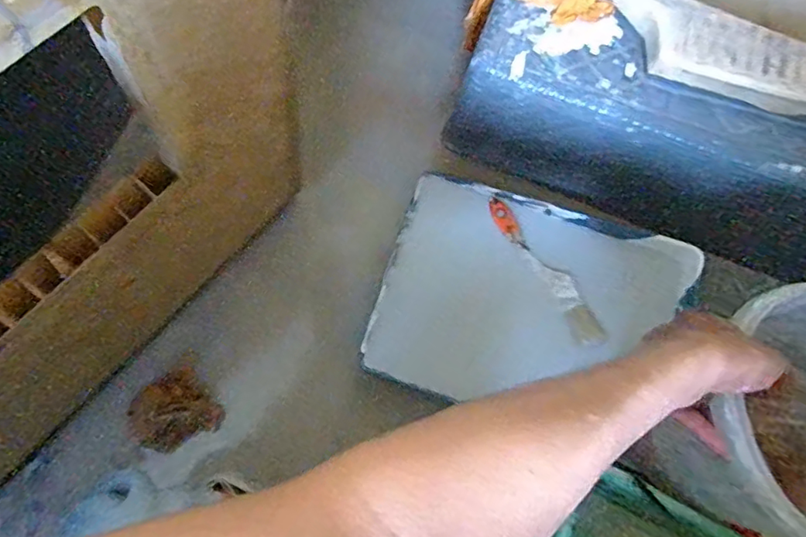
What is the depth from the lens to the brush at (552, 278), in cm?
69.0
